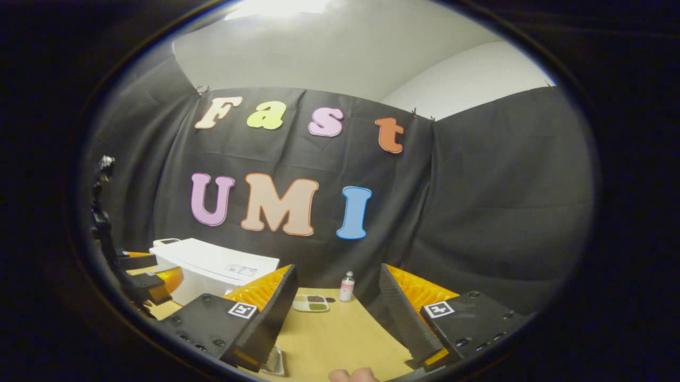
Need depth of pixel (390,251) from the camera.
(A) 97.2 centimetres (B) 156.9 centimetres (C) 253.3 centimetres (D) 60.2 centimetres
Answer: (A) 97.2 centimetres
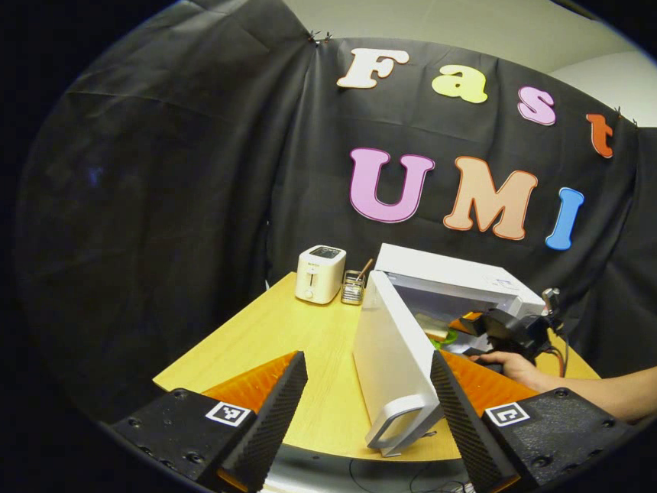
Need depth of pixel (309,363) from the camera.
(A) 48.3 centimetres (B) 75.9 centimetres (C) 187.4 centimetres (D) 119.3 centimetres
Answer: (A) 48.3 centimetres
